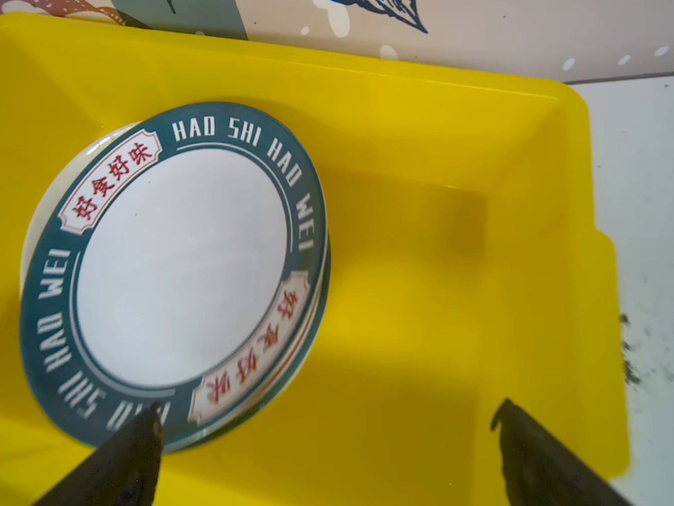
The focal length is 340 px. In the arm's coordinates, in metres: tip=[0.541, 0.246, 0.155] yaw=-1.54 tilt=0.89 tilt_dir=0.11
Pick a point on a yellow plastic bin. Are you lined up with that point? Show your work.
Yellow plastic bin: pixel (472, 311)
Where the gripper would land if lowered straight down: (349, 405)
Gap right in the image ≈ 0.085 m
Gap up in the image ≈ 0.053 m
Image right, in the arm's axes = (cos(yaw), sin(yaw)) = (cos(-1.54), sin(-1.54)) = (0.031, -1.000)
Image up, in the arm's axes = (-sin(yaw), cos(yaw)) = (1.000, 0.031)
Move = gap right * image right + gap up * image up = 0.085 * (0.031, -1.000) + 0.053 * (1.000, 0.031) = (0.056, -0.083) m
New position = tip + move = (0.541, 0.246) + (0.056, -0.083) = (0.597, 0.163) m
Length of the move = sqrt(0.056^2 + (-0.083)^2) = 0.100 m
Lined up (within 0.02 m)? 0.100 >= 0.02, so no
